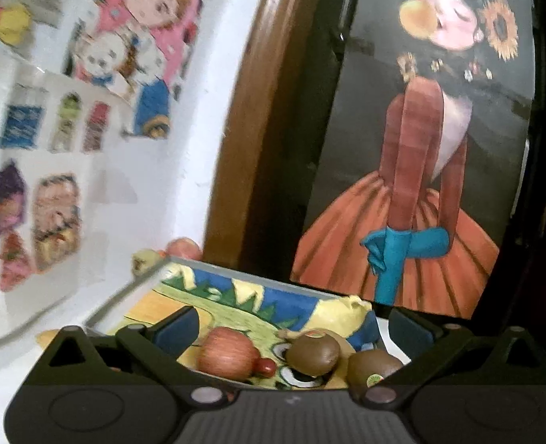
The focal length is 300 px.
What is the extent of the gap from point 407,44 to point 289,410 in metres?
0.863

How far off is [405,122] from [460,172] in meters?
0.206

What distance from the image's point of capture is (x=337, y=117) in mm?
709

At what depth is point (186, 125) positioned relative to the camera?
0.525 m

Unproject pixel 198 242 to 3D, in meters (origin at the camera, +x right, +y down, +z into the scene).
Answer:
(-0.153, 0.041, 0.597)

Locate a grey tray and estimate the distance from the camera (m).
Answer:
[125,298], 0.360 m

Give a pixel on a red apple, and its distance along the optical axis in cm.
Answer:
(227, 354), 25.9 cm

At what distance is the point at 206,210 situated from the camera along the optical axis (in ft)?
1.911

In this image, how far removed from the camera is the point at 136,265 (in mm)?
450

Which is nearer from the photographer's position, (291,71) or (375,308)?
(291,71)

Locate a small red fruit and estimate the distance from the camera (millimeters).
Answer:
[267, 366], 298 millimeters

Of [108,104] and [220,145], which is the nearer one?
[108,104]

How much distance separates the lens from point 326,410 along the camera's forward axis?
52 mm

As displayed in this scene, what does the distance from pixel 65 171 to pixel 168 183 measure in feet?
0.837

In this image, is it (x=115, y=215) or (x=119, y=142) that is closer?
(x=119, y=142)

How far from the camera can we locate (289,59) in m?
0.549

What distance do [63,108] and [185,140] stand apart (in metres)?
0.304

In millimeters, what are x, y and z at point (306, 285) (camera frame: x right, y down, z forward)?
(93, 178, 812)

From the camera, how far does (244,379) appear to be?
0.853 feet

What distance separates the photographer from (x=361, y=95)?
689 mm
